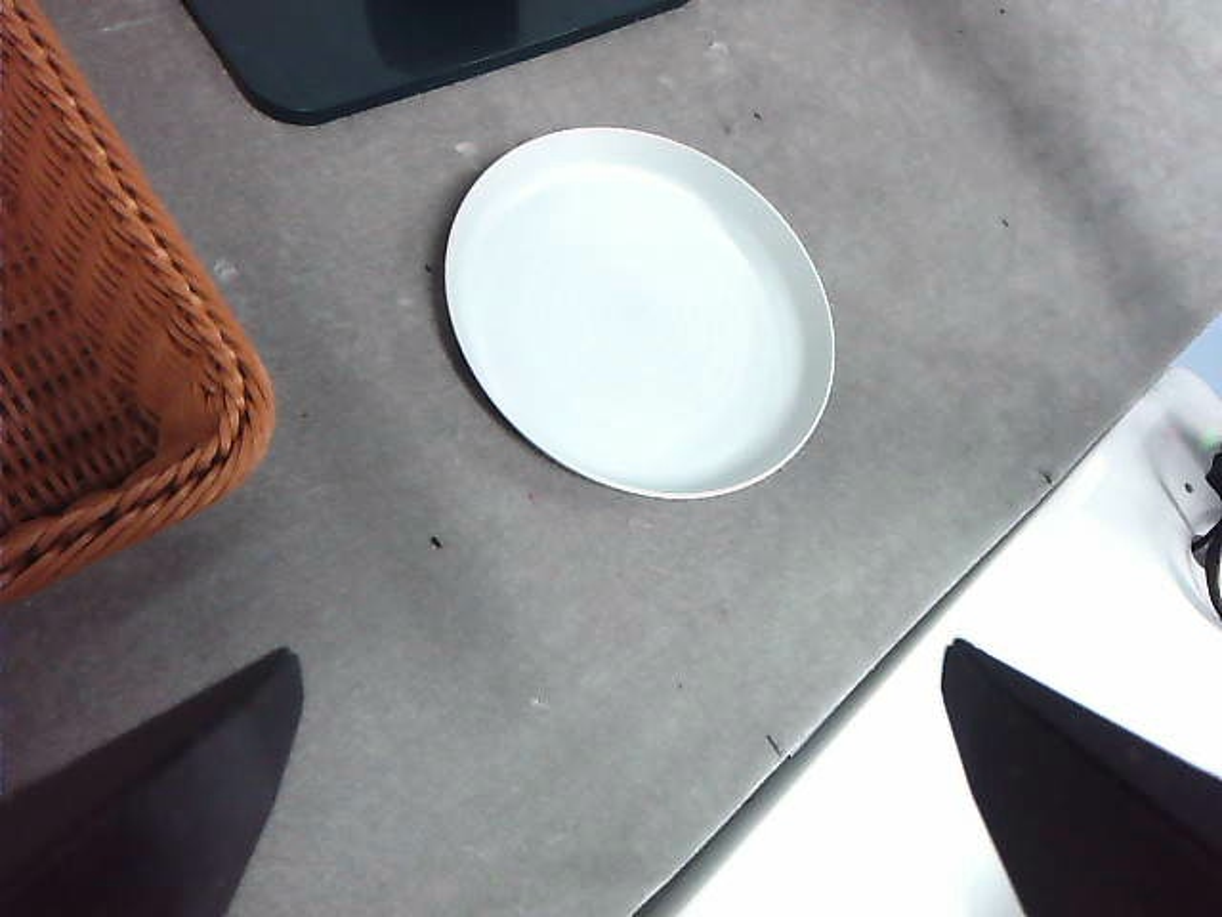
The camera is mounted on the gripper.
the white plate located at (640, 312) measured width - 0.188 meters
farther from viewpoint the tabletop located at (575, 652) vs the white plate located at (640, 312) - The white plate
